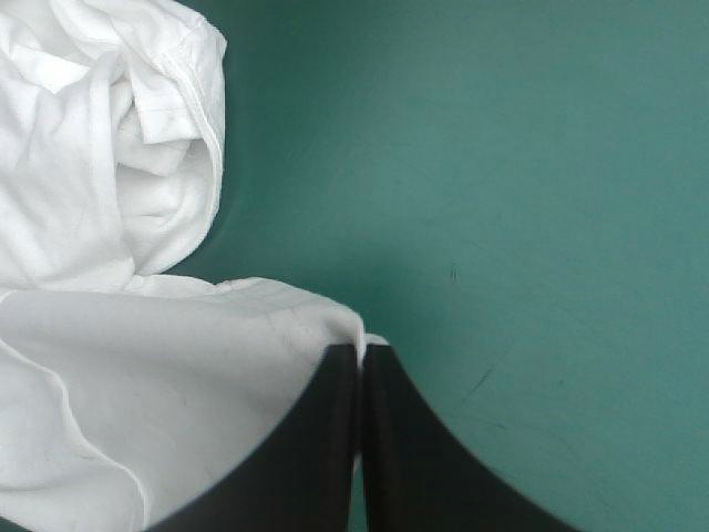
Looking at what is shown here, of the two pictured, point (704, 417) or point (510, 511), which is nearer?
point (510, 511)

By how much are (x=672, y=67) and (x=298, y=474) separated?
29.3cm

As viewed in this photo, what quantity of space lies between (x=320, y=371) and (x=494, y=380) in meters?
0.19

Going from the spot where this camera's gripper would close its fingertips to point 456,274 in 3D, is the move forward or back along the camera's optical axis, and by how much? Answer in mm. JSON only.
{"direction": "forward", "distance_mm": 155}

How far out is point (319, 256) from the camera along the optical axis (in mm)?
280

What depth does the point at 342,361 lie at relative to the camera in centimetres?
10.8

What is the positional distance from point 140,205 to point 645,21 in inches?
10.58

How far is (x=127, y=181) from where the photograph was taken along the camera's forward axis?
0.860ft

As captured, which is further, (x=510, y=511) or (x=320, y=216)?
(x=320, y=216)

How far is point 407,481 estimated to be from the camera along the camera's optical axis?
70mm

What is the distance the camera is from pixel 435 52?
0.932 feet

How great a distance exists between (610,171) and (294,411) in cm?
24.2

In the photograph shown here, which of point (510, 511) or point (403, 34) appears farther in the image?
point (403, 34)

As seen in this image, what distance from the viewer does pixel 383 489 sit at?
7.1 cm

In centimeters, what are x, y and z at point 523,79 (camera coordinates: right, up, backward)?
(8.7, 8.2, -28.1)

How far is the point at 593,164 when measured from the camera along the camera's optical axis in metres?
0.28

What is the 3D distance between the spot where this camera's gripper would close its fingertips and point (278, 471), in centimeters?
5.2

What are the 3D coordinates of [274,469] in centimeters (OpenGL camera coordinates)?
(-1.0, -3.0, -7.3)

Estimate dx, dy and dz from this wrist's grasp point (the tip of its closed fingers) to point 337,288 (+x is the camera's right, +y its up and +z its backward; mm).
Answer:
(-9, 7, -157)

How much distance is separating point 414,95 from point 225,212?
11.5 cm

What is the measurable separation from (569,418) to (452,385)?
5.9cm

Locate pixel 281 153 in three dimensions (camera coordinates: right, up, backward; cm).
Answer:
(-3.7, 4.5, -28.4)

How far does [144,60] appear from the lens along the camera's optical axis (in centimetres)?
26.1

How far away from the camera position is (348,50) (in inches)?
11.26

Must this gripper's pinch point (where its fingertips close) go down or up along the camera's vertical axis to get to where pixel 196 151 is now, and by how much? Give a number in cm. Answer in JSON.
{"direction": "up", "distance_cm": 7.6}
